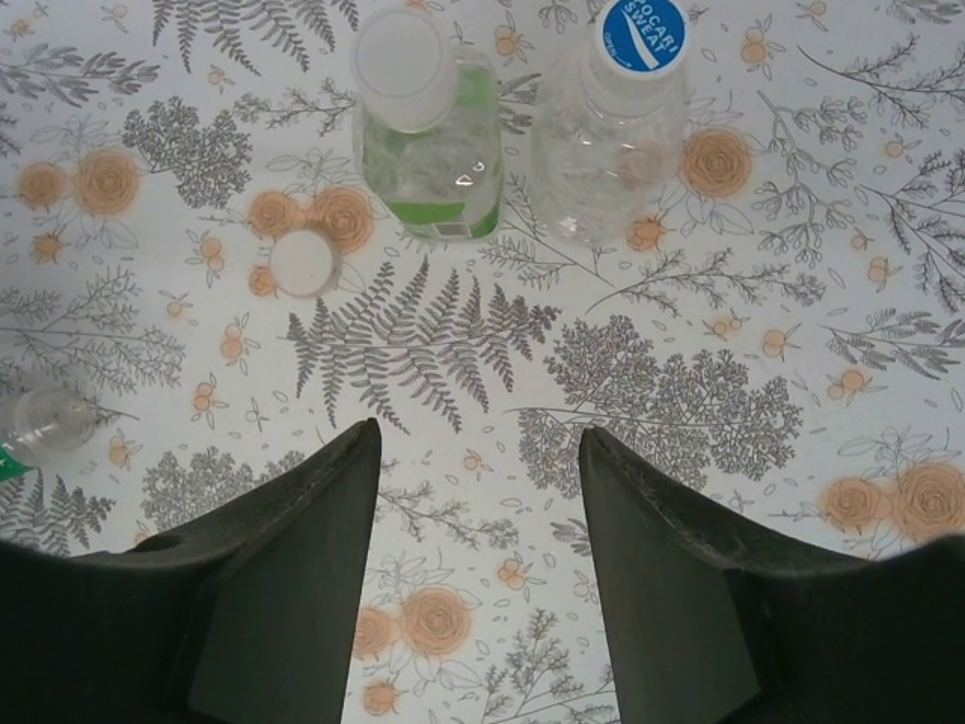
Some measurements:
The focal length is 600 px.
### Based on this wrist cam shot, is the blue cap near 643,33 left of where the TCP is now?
No.

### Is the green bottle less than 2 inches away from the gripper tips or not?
No.

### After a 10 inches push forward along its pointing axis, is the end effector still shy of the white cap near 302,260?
No.

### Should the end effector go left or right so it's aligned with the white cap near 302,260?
left

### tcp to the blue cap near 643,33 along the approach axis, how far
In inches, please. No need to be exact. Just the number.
4

